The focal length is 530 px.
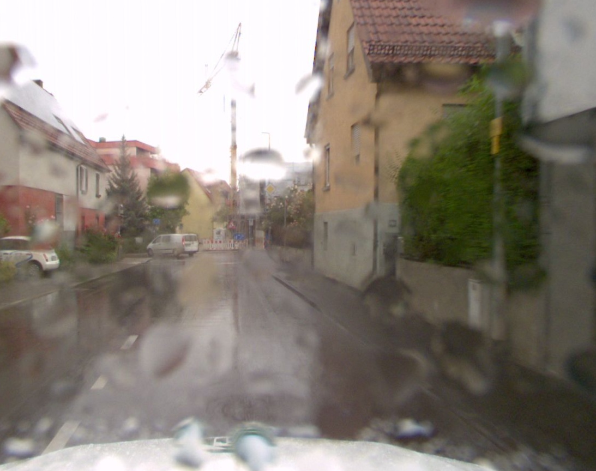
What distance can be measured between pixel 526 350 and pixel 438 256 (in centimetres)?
278

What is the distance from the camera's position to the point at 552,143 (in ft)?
19.6

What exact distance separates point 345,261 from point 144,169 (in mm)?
51064

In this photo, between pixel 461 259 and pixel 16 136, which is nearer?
pixel 461 259

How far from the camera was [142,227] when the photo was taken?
175ft

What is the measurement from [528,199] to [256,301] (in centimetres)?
4510

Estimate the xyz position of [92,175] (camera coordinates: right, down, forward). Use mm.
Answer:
(-13766, -3913, 33428)

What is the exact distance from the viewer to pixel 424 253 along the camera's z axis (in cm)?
938

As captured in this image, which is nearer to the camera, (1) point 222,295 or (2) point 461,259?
(2) point 461,259

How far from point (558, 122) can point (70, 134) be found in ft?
103

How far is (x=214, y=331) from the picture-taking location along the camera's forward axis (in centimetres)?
845

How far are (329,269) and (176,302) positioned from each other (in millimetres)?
38899

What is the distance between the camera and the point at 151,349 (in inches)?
275

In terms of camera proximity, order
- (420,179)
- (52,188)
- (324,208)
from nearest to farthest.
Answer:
(420,179)
(324,208)
(52,188)

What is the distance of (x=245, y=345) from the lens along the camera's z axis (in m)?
7.37

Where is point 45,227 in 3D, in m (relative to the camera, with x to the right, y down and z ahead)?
(-12.60, -0.42, 24.56)

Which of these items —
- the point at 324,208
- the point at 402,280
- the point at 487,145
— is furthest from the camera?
the point at 324,208

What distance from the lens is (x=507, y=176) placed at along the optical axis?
645 cm

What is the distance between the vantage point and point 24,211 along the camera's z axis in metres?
21.9

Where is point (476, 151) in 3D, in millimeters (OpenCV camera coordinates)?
(2168, -1049, 7105)

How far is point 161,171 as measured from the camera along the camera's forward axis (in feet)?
215

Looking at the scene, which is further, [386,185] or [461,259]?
[386,185]

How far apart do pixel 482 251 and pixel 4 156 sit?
20811mm
